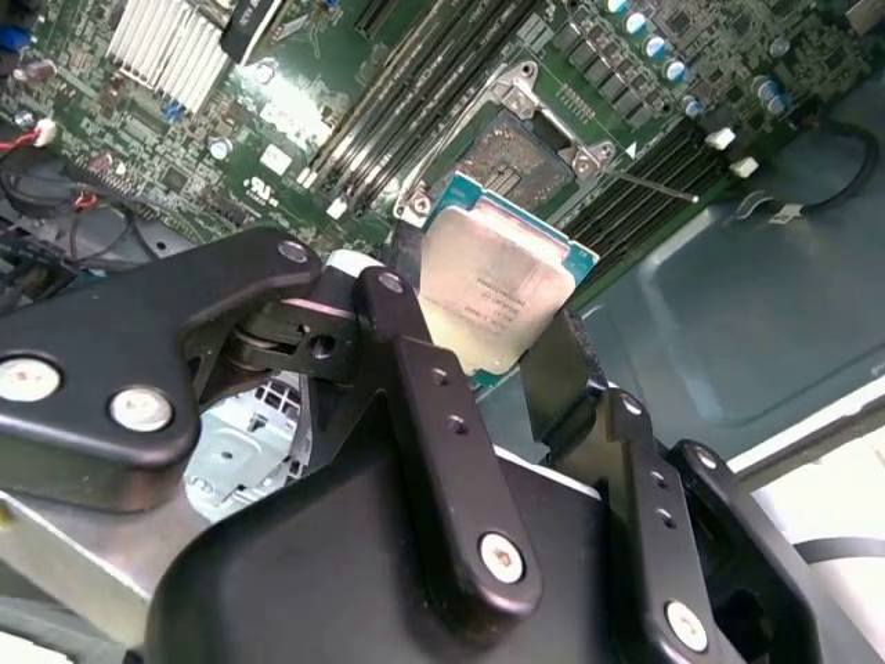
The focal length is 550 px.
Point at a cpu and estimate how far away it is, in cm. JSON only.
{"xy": [498, 275], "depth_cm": 14.5}
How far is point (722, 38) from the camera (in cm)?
24.2
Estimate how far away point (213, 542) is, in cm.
5.5
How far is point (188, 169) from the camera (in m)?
0.288
